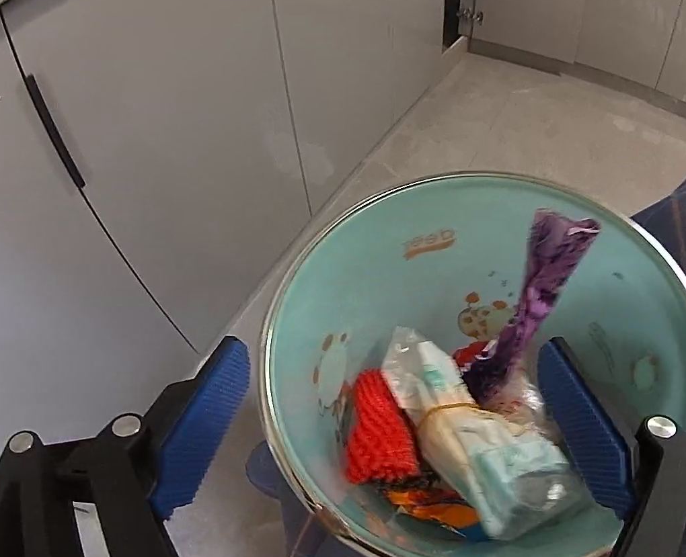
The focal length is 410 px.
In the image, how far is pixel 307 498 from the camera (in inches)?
5.63

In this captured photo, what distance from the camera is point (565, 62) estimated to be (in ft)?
4.542

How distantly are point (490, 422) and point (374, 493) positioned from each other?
96 mm

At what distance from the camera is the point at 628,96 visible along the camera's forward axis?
4.372 ft

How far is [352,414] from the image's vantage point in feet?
0.948

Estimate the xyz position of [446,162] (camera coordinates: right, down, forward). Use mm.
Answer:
(303, -341, 1160)

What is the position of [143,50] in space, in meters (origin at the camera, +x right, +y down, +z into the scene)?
(-0.249, -0.262, 0.402)

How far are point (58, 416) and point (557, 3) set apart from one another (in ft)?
6.296

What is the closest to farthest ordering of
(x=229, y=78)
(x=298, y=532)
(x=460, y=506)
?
(x=460, y=506), (x=298, y=532), (x=229, y=78)

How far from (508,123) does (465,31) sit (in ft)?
1.976

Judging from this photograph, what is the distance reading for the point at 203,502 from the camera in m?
0.649

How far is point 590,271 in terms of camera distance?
0.237 meters

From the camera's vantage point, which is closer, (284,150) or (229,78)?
(229,78)

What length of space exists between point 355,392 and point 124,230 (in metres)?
0.398

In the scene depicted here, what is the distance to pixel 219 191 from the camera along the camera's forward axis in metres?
0.647

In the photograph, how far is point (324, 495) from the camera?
0.145m

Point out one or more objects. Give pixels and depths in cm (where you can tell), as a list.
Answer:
- red mesh net (380, 432)
- purple wrapper (539, 295): 23.9 cm
- clear plastic bag (485, 436)
- teal bowl (653, 328): 19.2 cm

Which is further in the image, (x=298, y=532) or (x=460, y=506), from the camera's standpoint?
(x=298, y=532)
